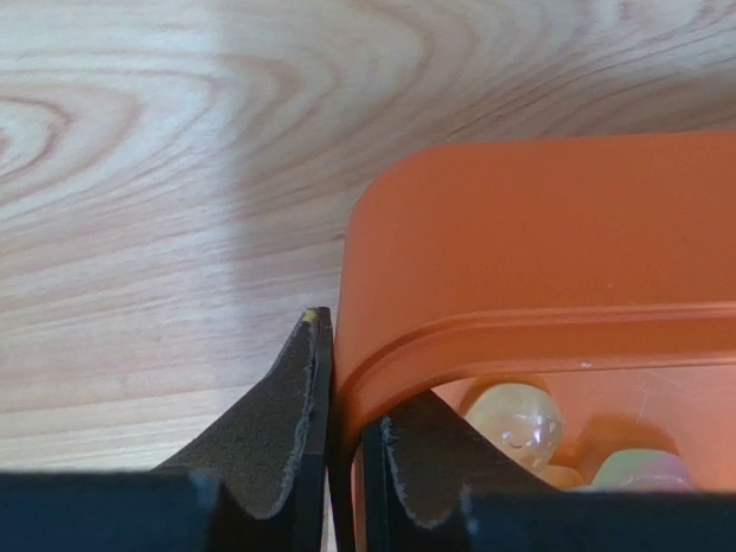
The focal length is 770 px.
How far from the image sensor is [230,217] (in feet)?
0.605

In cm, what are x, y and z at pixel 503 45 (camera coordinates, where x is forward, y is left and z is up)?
(17.1, -3.0, 5.2)

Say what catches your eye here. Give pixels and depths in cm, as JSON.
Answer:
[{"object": "orange tray", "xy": [723, 226], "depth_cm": 10.7}]

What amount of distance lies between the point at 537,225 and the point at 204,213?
0.098 meters

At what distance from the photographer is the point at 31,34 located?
0.168 meters

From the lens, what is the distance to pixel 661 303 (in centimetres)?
9.7

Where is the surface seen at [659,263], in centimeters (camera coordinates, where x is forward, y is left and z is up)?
(10.2, -3.8, 0.2)

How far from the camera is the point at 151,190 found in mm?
182

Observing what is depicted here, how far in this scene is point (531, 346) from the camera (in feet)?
0.314

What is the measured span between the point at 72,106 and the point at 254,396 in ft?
0.352

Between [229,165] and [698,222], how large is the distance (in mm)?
108

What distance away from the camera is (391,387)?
0.097m

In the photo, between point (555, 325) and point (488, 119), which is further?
point (488, 119)

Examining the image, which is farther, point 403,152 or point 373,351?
point 403,152

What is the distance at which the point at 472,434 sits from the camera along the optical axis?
0.088 meters

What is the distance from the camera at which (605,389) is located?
0.549 feet

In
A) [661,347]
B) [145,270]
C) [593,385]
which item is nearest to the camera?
[661,347]

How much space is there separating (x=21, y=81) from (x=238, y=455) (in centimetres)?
13.1
